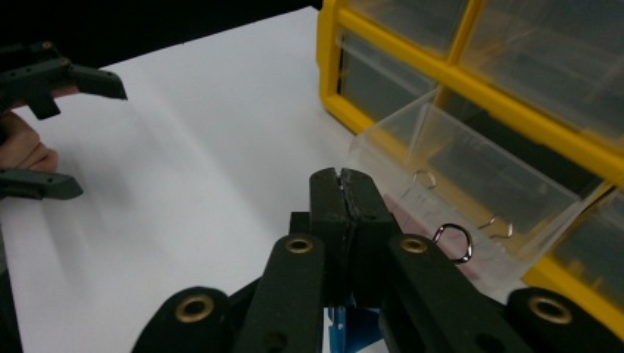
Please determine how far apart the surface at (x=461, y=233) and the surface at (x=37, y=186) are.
10.0 inches.

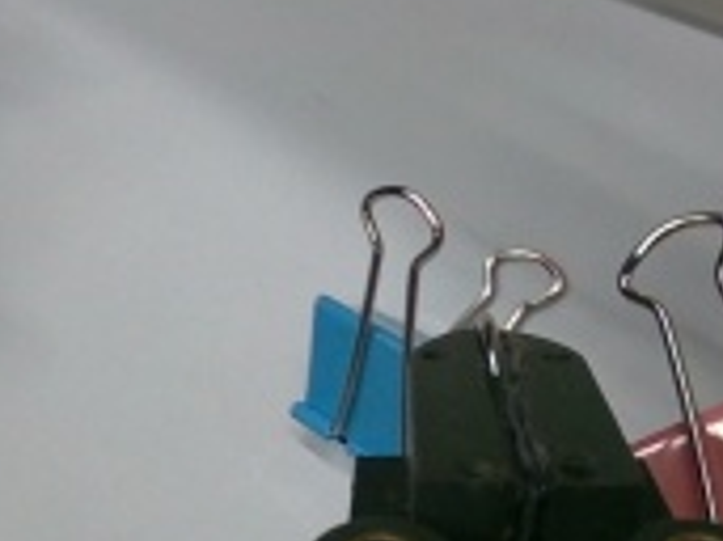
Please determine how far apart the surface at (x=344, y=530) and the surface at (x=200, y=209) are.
6.8 inches.

